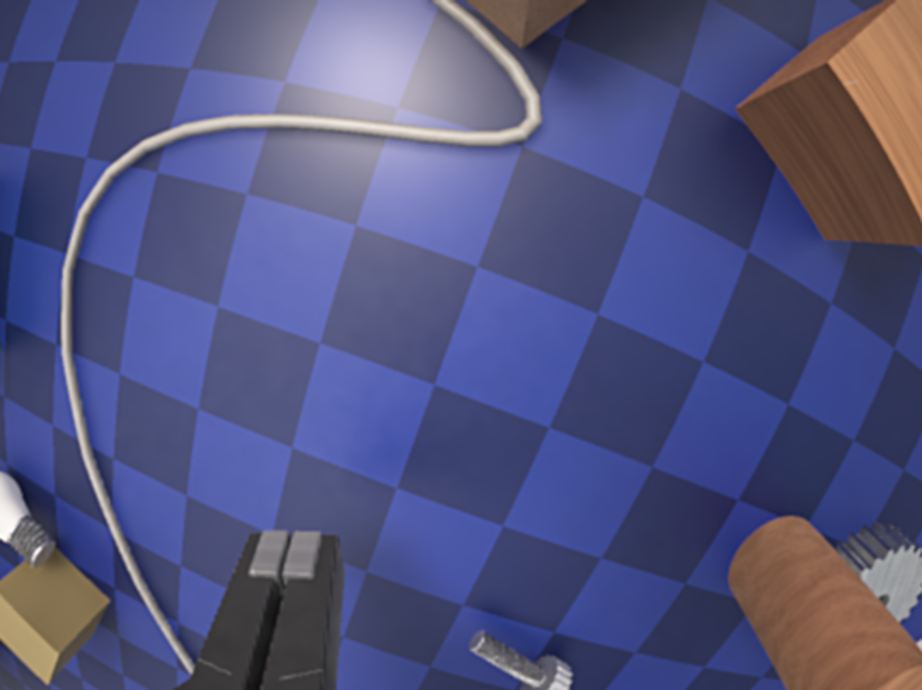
**The cube at 875,128 vs the bolt at 537,678, closer to tool tip?**
the bolt

**From the gripper's perspective, how far above or below its aim is the cube at 46,614?**
6.4 cm down

**In the gripper's own coordinates, how far up or down is the cylinder at 830,641 from its approach axis?**
0.8 cm down

**How far left/right, up/down and in/out from the fingertips is the gear at 887,564?**
19.4 cm right, 1.9 cm down, 1.0 cm back

**What's the approach distance from the fingertips to the cube at 46,614?**
approximately 1.5 cm

**Approach-axis distance from fingertips to the bulb at 7,515, please.**
approximately 3.5 cm

**What lateral offset do the fingertips have to make up to be aligned with the cylinder at 830,641?**
13.4 cm right

**For alignment with point 154,355, how should the TCP move across and up or down in its own frame?**
5.7 cm left, 3.3 cm up

